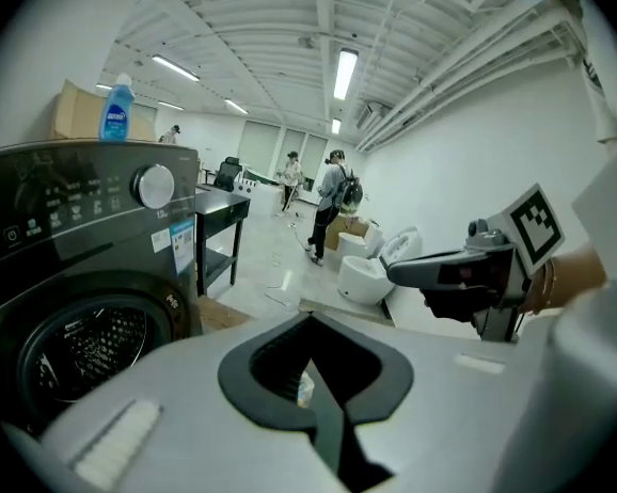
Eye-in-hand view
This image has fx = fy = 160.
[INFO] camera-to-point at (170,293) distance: 0.27 metres
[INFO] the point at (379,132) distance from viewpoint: 2.69 metres
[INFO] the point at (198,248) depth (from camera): 0.75 metres
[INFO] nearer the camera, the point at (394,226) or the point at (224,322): The point at (224,322)
